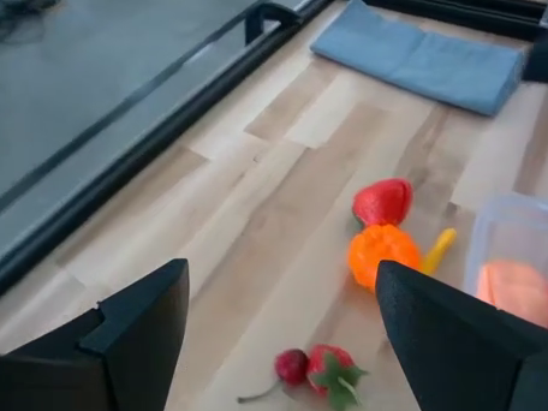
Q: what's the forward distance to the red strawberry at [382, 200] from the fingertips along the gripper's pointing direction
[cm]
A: Approximately 20.0 centimeters.
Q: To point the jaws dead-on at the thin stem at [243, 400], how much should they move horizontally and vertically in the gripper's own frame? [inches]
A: Left by 0.5 inches, down by 6.2 inches.
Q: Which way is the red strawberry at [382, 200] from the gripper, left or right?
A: Right.
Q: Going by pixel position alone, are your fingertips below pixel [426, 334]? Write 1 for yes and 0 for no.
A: 0.
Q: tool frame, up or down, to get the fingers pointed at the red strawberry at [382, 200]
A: Down.
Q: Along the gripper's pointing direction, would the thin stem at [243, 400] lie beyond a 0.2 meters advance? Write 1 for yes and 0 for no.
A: 0
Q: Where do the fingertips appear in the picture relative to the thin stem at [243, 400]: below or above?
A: Above.
